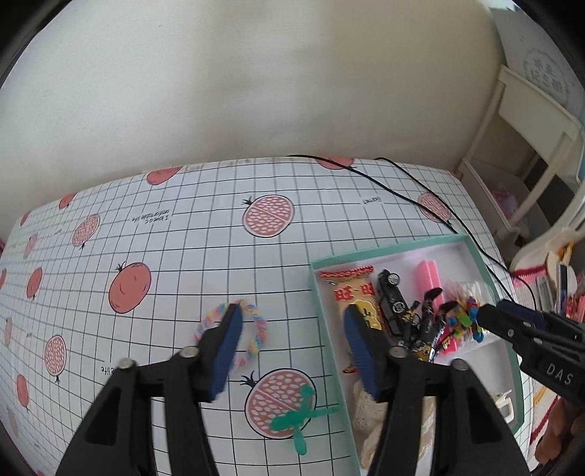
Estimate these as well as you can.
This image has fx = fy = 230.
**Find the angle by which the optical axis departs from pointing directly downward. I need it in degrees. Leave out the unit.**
35

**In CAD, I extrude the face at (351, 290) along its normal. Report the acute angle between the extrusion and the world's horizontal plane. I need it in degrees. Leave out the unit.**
85

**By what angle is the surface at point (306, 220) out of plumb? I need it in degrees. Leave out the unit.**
90

